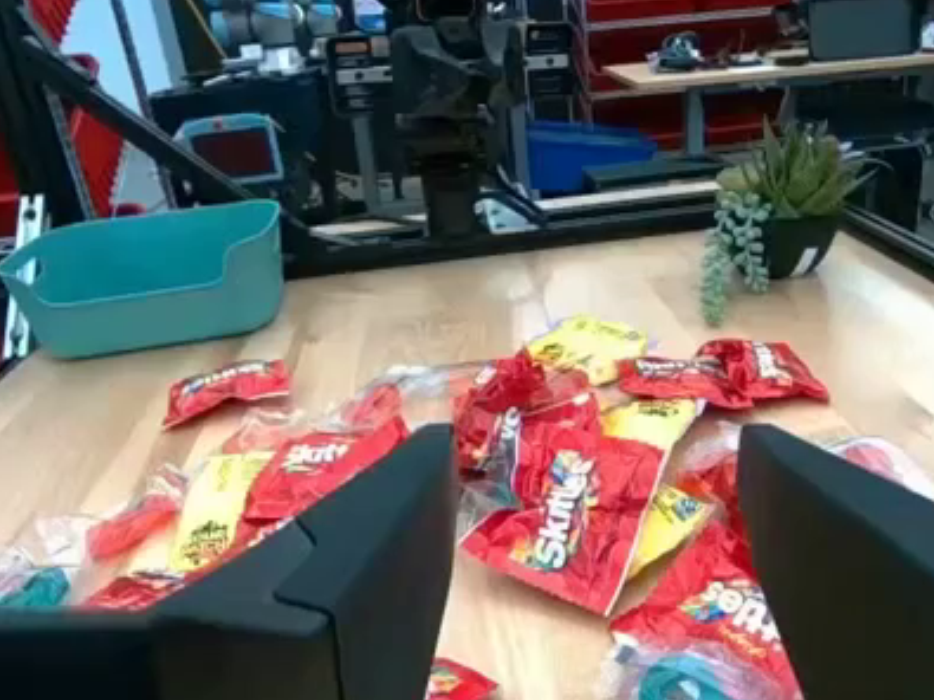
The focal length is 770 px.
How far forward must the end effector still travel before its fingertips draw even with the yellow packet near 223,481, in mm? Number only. 239
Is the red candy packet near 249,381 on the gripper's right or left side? left
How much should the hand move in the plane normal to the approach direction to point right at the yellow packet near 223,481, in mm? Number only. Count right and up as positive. [-167, -158]
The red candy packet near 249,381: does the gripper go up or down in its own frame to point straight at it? down
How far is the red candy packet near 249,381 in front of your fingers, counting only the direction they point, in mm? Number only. 366
